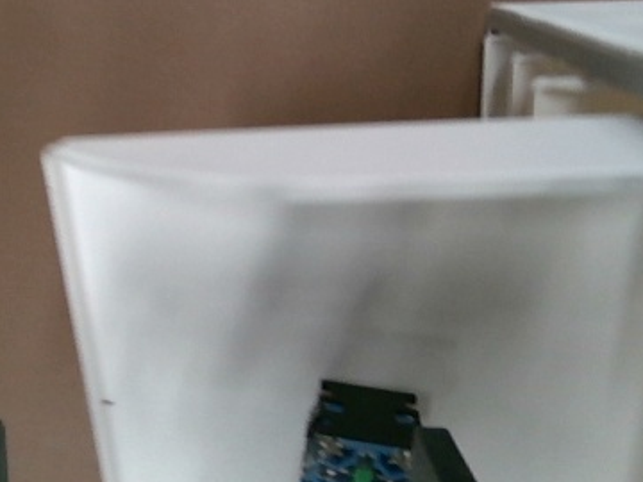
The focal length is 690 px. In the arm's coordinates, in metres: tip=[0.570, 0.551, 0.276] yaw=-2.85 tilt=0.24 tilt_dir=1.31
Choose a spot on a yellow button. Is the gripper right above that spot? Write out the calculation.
Yellow button: at (361, 463)
Spot straight below the gripper: (248, 313)
Error right in the image: about 0.036 m
Error up in the image: about -0.039 m
Image right, in the arm's axes = (cos(yaw), sin(yaw)) = (cos(-2.85), sin(-2.85)) = (-0.958, -0.287)
Image up, in the arm's axes = (-sin(yaw), cos(yaw)) = (0.287, -0.958)
Move = error right * image right + error up * image up = 0.036 * (-0.958, -0.287) + (-0.039) * (0.287, -0.958) = (-0.046, 0.027) m
Goal = tip + move = (0.570, 0.551) + (-0.046, 0.027) = (0.524, 0.578) m
Length of the move = sqrt((-0.046)^2 + 0.027^2) = 0.053 m
Lined up (within 0.02 m)? 0.053 >= 0.02, so no
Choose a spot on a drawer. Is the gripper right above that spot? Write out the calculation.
Drawer: at (222, 159)
Spot straight below the gripper: (248, 313)
Error right in the image: about -0.002 m
Error up in the image: about 0.060 m
Image right, in the arm's axes = (cos(yaw), sin(yaw)) = (cos(-2.85), sin(-2.85)) = (-0.958, -0.287)
Image up, in the arm's axes = (-sin(yaw), cos(yaw)) = (0.287, -0.958)
Move = error right * image right + error up * image up = -0.002 * (-0.958, -0.287) + 0.060 * (0.287, -0.958) = (0.019, -0.057) m
Goal = tip + move = (0.570, 0.551) + (0.019, -0.057) = (0.589, 0.494) m
Length of the move = sqrt(0.019^2 + (-0.057)^2) = 0.060 m
Lined up (within 0.02 m)? 0.060 >= 0.02, so no
